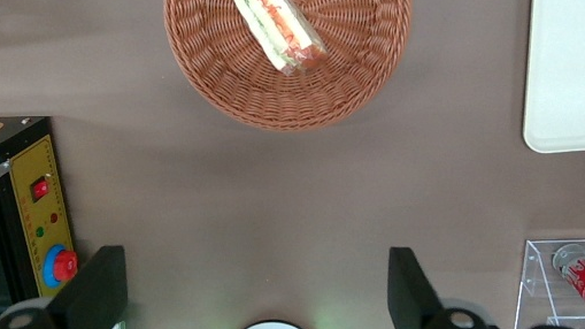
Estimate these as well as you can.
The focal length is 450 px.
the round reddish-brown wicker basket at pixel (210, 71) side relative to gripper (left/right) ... left
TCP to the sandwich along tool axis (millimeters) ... 345
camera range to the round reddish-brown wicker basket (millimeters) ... 576
